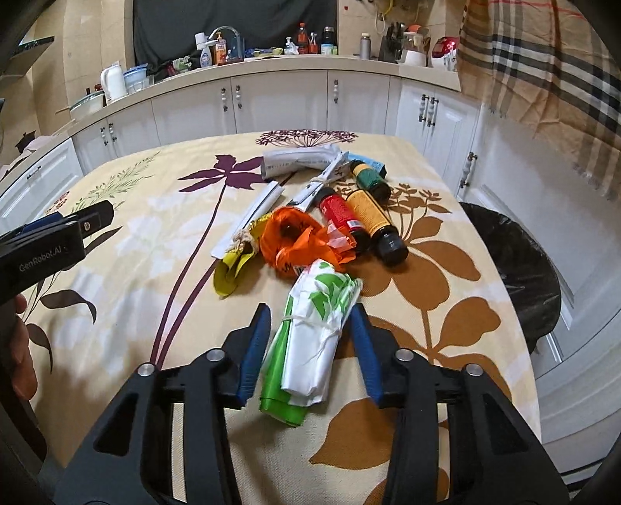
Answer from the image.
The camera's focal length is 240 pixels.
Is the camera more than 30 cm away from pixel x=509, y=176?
Yep.
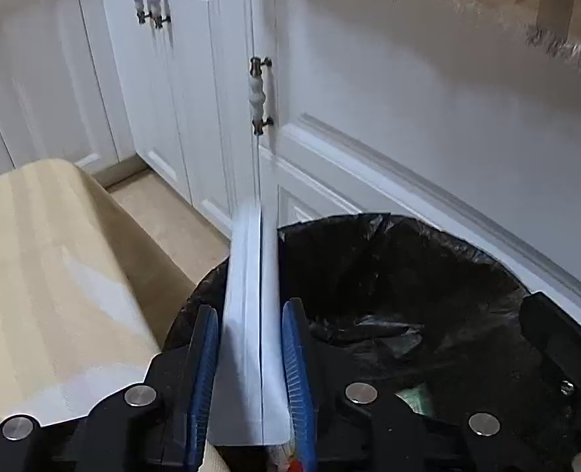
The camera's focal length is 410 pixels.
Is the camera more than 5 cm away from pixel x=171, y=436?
Yep.
